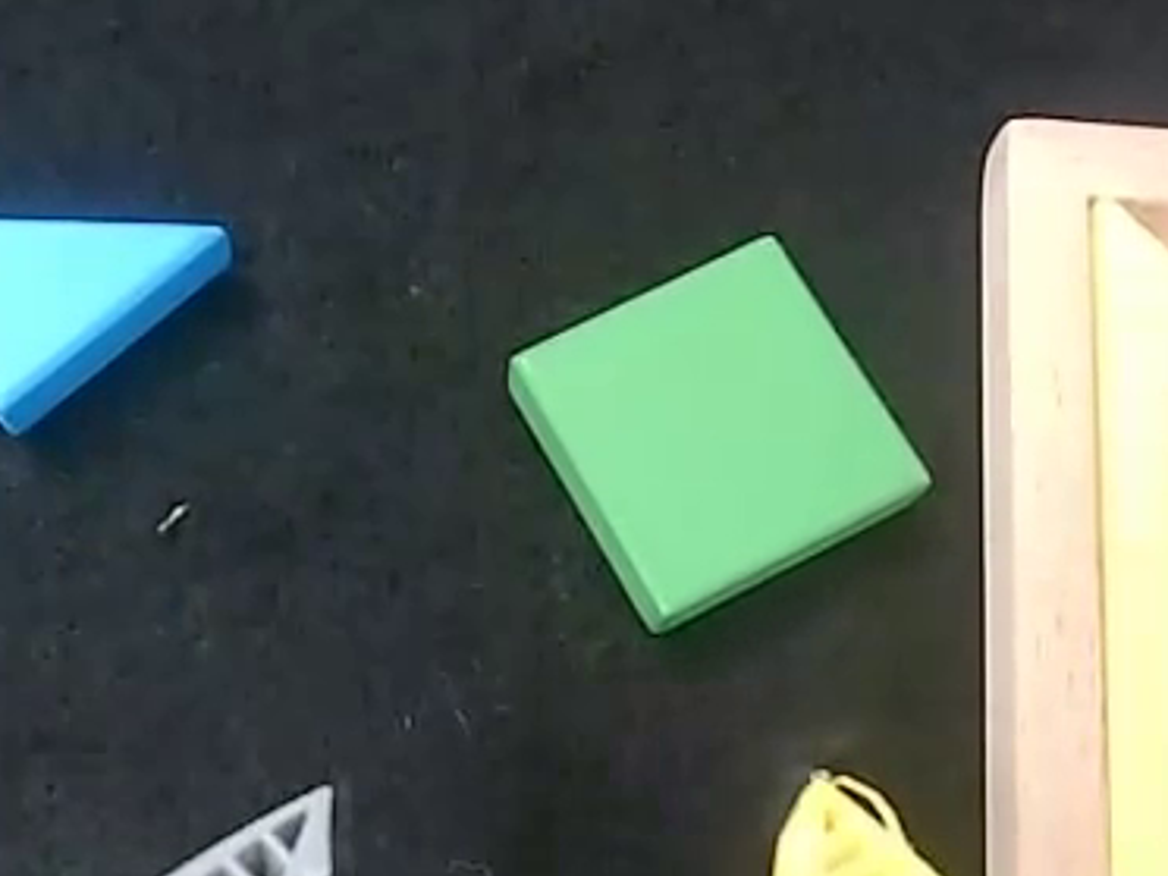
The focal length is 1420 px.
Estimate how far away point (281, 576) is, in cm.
16.3
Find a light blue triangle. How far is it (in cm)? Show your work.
Pixel: (20, 290)
Edge pixels: (19, 431), (25, 221)
Size in the image = sqrt((25 - 19)^2 + (431 - 221)^2) = 210 px
Physical size: about 2.5 cm
Distance from the camera = focal length * physical size / size in the image = 1420 * 2.5 / 210 = 16.9 cm
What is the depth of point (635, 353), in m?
0.161
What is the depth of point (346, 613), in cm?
16.2
